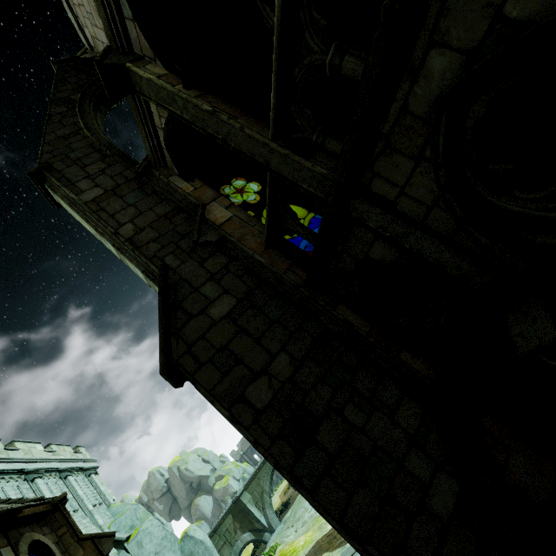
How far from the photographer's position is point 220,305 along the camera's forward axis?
5.53 metres

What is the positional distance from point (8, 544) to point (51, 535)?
6.14ft

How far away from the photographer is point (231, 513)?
2684cm

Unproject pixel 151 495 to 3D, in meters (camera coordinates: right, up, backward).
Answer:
(-25.43, -43.79, -55.94)

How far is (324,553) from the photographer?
1365 cm

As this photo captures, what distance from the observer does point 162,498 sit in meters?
55.5

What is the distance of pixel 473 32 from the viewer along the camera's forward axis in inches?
82.7

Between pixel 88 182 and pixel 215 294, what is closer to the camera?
pixel 215 294

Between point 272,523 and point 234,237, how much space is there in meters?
31.7

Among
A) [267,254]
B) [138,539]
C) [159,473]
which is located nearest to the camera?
[267,254]

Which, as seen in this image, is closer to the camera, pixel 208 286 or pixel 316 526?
pixel 208 286

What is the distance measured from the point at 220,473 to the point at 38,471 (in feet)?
153

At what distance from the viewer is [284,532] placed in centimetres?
2364

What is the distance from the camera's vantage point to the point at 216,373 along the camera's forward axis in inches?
189

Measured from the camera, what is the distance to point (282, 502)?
32.3 meters

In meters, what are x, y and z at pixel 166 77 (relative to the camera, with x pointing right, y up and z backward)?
(-1.99, 3.57, -4.96)

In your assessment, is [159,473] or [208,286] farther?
[159,473]

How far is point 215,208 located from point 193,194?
0.75 meters

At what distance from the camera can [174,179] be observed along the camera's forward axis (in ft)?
23.8

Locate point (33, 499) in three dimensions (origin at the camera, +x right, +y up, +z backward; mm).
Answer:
(-7182, -6518, -8164)

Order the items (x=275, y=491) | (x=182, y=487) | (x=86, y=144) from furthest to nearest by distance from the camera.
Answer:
(x=182, y=487) → (x=275, y=491) → (x=86, y=144)

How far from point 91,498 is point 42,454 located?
451cm

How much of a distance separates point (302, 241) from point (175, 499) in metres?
57.8
